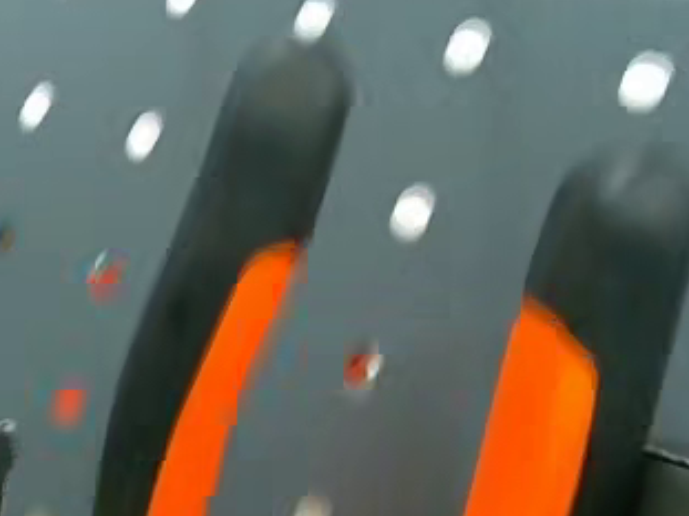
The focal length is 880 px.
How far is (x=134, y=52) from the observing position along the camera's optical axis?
0.538 feet

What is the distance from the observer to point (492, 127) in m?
0.145

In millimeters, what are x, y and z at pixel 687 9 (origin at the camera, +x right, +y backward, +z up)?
(50, -141, 36)

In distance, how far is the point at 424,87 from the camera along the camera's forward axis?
0.490 ft

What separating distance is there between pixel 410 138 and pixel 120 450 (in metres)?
0.080

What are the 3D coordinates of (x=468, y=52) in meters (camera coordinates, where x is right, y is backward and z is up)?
(0.019, -0.149, 0.033)

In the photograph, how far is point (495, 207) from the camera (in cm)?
14.3

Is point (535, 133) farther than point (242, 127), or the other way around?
point (535, 133)

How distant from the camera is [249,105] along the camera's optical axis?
0.291 feet

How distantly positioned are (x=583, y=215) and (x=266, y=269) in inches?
1.20

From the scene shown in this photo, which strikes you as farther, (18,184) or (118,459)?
(18,184)

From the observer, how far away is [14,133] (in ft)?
0.546

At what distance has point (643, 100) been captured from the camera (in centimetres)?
14.1

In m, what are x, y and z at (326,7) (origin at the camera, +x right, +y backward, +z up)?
(-0.003, -0.156, 0.043)

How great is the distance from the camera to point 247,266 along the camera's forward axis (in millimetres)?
85

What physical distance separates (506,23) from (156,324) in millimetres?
87

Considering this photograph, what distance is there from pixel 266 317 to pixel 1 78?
0.110 metres

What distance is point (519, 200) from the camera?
0.466ft

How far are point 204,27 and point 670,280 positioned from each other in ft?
0.339
